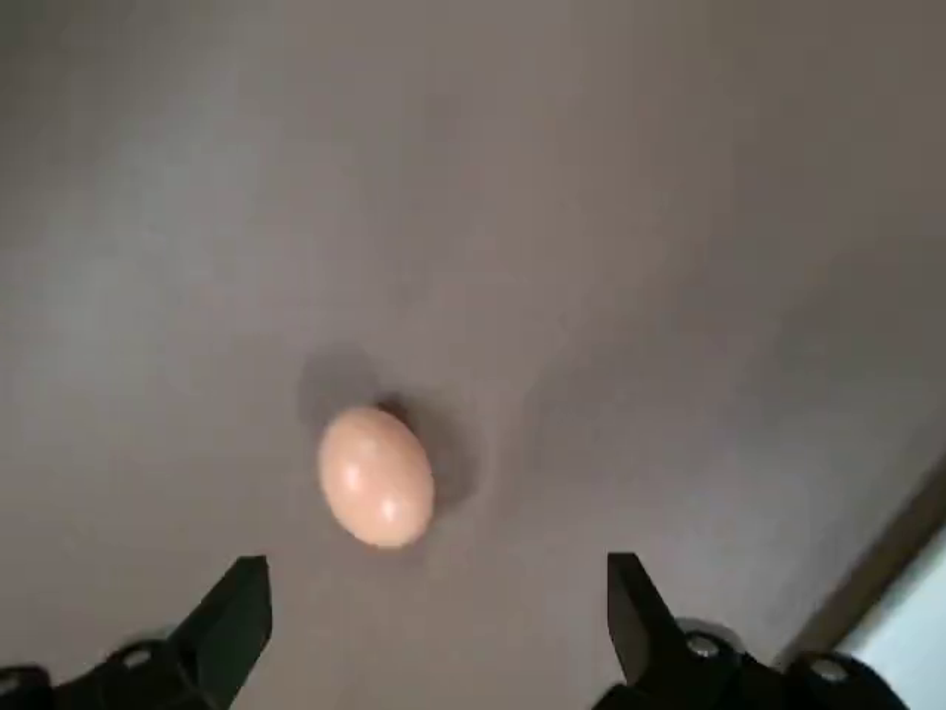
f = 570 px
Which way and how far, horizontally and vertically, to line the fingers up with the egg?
You point straight at the egg after moving 1.2 inches to the left and 0.1 inches up.
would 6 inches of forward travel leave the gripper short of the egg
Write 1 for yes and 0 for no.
0
